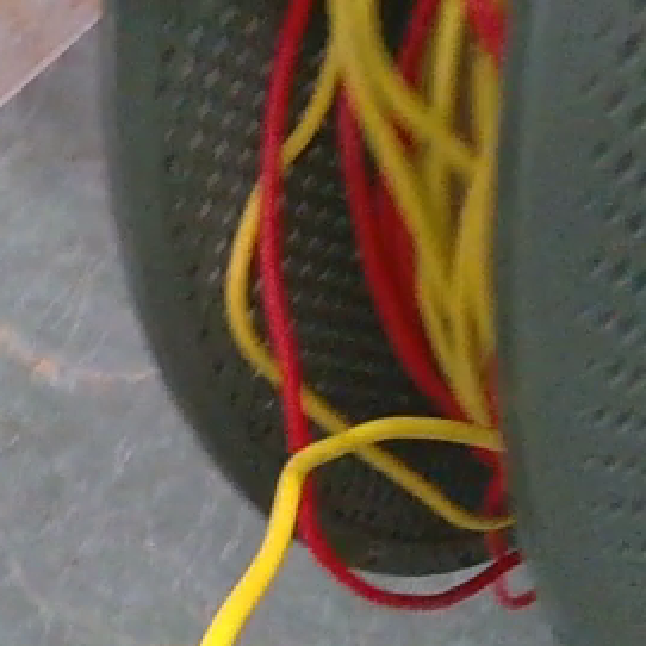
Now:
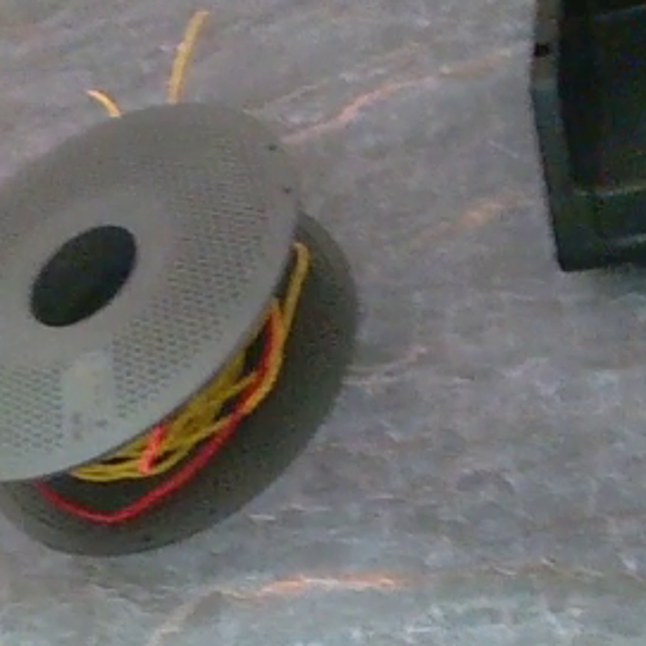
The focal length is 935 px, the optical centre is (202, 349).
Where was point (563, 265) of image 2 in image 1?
out of view
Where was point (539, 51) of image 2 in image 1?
out of view
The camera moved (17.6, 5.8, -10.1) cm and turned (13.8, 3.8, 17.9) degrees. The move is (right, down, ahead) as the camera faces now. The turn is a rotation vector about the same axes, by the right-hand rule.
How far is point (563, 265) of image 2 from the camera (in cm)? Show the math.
In image 1: out of view, so can't triangulate
Depth by eye ≈ 33.2 cm
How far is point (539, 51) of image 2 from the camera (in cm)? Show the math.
In image 1: out of view, so can't triangulate
Depth by eye ≈ 32.8 cm
